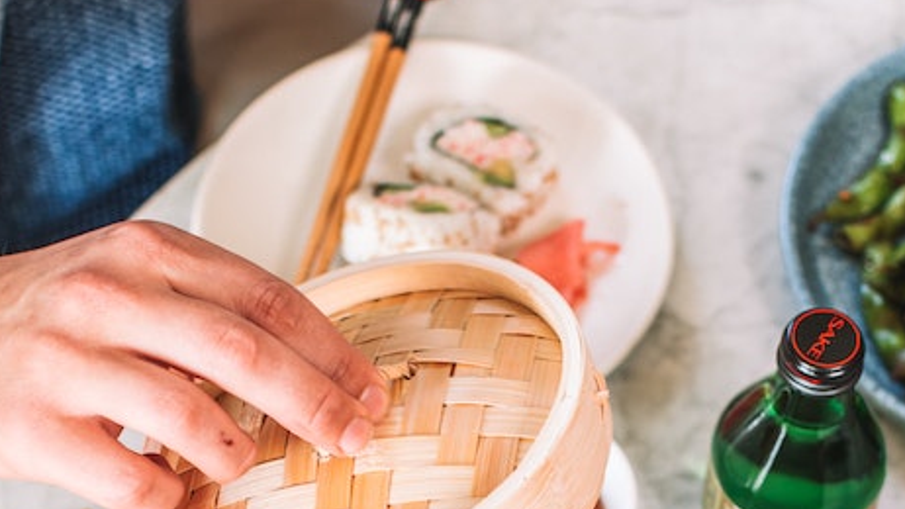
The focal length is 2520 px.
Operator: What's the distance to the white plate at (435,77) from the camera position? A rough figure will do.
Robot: around 109 centimeters
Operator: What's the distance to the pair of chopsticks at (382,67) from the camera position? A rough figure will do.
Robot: around 102 centimeters
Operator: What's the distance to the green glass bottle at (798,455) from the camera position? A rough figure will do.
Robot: around 91 centimeters
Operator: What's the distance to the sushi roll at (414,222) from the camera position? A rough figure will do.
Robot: around 99 centimeters
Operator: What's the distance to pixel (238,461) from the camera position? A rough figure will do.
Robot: around 81 centimeters
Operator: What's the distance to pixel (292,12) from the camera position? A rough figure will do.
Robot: around 136 centimeters
